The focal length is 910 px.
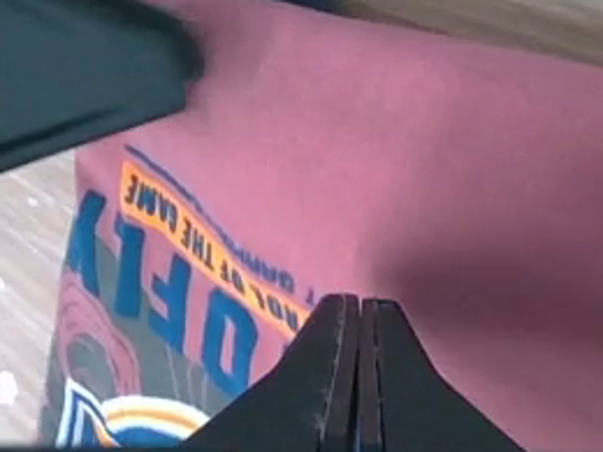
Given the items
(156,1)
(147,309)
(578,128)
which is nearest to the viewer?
(578,128)

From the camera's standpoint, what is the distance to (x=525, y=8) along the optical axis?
171 mm

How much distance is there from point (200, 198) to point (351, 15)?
0.054m

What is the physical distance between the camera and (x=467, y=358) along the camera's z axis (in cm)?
14.6

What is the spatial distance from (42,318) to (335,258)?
0.693 feet

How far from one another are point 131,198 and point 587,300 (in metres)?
0.129

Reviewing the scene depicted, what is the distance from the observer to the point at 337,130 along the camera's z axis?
0.159m

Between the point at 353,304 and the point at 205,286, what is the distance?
3.19 inches

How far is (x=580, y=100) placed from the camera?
0.132 meters

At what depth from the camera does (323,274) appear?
6.50 inches

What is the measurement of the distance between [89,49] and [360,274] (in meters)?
0.061

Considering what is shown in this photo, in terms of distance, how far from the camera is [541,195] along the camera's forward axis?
0.135 m

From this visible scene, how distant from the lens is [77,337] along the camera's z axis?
0.263 meters

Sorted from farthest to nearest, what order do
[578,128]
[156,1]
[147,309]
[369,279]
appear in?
[147,309]
[156,1]
[369,279]
[578,128]

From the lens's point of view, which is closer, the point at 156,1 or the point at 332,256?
the point at 332,256

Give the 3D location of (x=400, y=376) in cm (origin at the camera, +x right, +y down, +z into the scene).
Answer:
(1.1, 1.7, 10.3)

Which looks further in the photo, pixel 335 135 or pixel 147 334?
pixel 147 334

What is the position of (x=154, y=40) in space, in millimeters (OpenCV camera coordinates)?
(-26, -33, 161)

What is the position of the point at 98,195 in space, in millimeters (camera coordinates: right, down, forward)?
(-53, -8, 242)

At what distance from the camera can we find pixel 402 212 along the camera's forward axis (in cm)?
15.0

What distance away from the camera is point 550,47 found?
169 millimetres

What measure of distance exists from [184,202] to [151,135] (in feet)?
0.054

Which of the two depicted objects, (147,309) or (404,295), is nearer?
(404,295)
